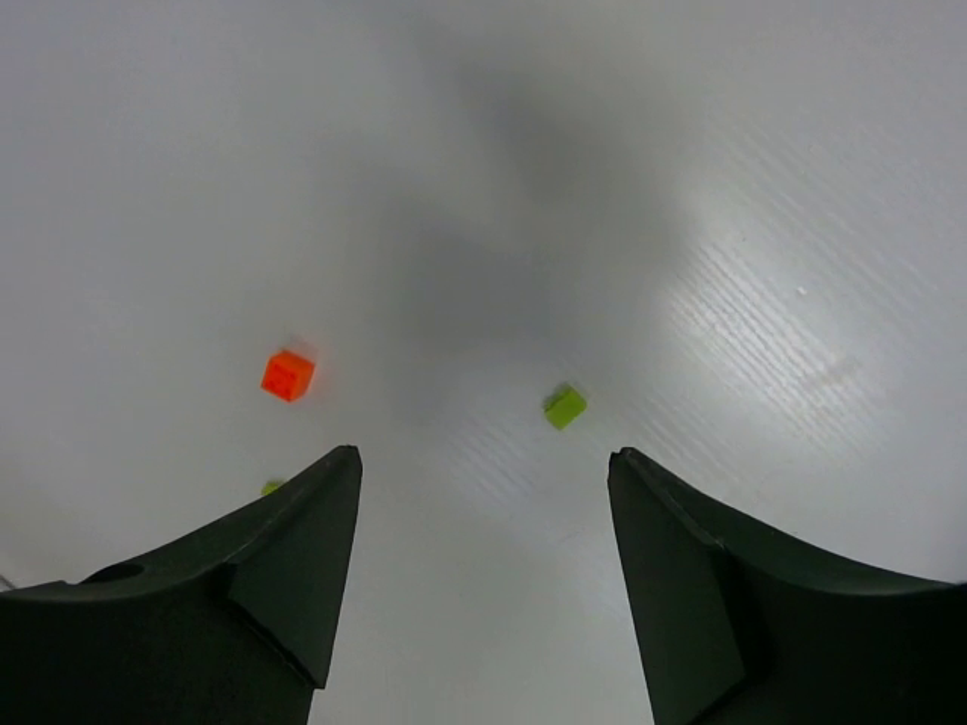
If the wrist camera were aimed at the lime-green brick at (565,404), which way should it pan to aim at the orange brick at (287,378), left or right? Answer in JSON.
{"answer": "left"}
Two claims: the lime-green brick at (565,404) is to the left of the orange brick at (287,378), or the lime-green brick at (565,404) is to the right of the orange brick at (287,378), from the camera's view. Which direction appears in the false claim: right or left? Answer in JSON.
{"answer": "left"}
